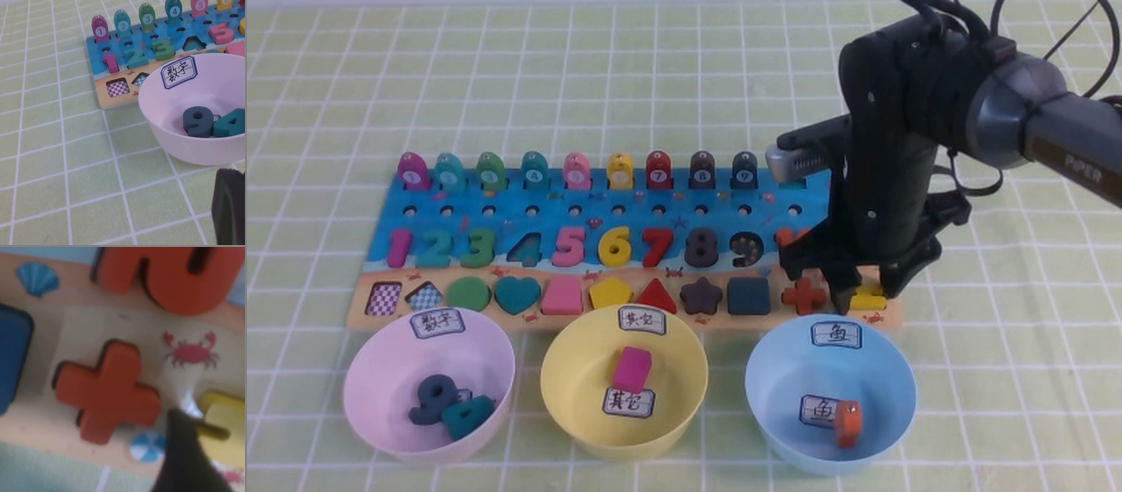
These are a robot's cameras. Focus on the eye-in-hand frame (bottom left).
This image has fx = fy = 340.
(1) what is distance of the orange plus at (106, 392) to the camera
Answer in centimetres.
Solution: 11.2
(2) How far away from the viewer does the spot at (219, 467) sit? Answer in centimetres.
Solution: 13.6
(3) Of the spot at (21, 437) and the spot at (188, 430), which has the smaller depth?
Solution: spot at (188, 430)
